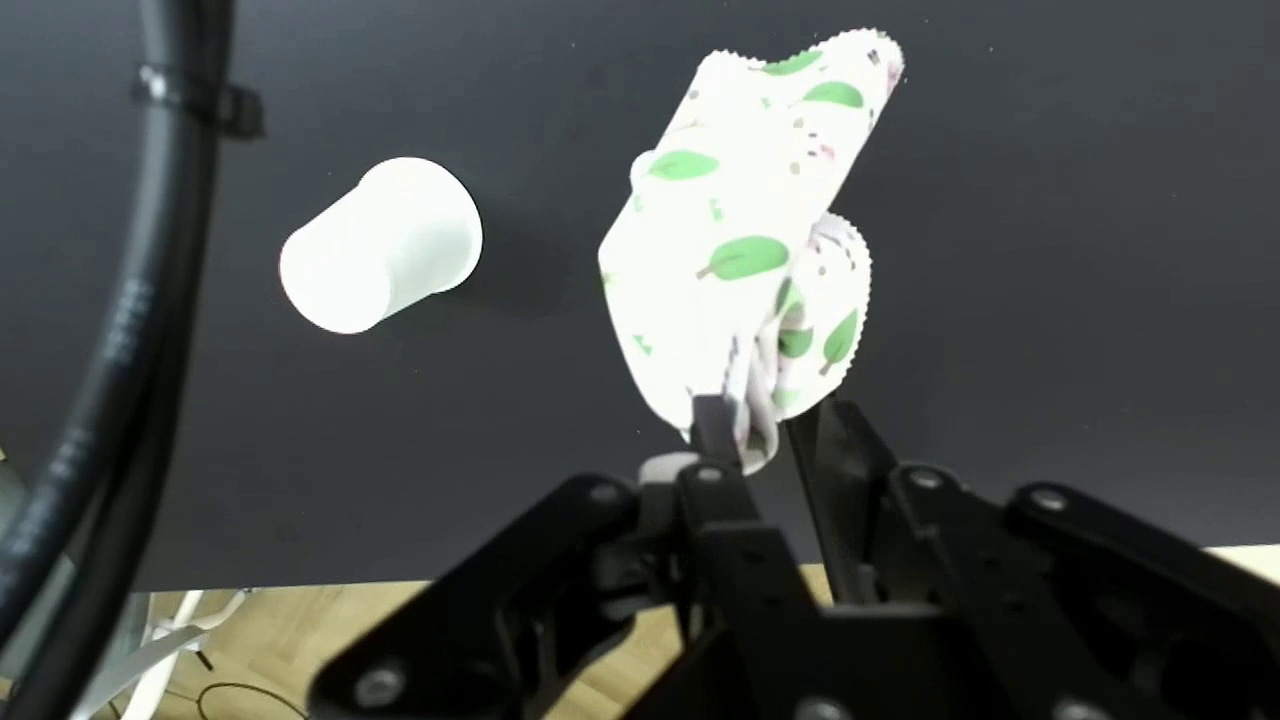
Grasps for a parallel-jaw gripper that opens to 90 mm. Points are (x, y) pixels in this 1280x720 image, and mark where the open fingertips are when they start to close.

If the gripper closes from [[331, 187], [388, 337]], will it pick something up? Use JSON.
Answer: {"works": true}

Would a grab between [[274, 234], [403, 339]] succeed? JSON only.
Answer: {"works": true}

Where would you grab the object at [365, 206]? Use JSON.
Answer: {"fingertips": [[308, 197], [409, 322]]}

